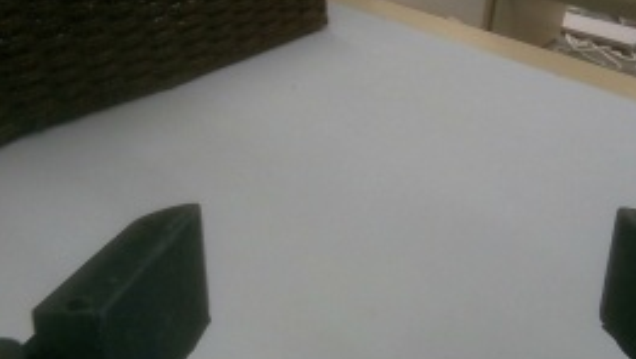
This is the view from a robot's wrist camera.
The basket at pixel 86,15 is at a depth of 38 cm.
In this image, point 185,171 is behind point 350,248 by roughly 6 cm.
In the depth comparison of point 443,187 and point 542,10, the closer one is point 443,187.
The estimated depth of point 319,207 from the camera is 31 cm.
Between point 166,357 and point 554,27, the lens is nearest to point 166,357.
